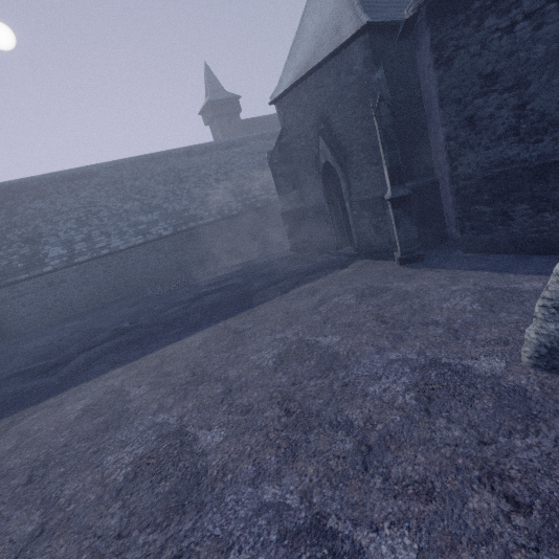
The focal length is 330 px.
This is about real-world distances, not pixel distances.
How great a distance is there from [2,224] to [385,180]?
2287 centimetres

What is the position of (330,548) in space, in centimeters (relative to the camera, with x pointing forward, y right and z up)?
(342, 53, -274)

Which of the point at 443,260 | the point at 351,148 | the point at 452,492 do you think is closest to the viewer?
the point at 452,492

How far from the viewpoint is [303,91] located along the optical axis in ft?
46.3

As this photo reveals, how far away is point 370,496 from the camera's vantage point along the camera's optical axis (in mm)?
3795

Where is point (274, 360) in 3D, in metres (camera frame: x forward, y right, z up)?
(7.61, -0.09, -1.83)

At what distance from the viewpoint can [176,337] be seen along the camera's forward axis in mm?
11186

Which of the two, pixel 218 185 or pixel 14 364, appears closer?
pixel 14 364

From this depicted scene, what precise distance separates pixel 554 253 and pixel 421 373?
6029 millimetres

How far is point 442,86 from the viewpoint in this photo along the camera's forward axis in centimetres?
933

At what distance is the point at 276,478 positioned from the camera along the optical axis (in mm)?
4461

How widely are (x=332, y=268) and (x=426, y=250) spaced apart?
368 cm

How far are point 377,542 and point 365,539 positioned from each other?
0.12 meters

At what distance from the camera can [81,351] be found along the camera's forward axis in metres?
12.9

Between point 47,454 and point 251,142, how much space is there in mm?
28391

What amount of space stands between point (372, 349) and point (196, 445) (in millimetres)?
3711

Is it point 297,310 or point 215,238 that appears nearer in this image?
point 297,310

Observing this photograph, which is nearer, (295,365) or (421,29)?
(295,365)

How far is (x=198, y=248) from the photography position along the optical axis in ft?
76.7

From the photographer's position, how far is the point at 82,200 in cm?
2342

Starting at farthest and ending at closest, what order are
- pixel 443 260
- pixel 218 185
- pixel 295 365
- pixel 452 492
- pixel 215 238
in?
1. pixel 218 185
2. pixel 215 238
3. pixel 443 260
4. pixel 295 365
5. pixel 452 492

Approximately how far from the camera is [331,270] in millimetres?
13400

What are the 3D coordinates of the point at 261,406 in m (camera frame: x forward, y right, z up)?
(6.10, -0.31, -2.30)
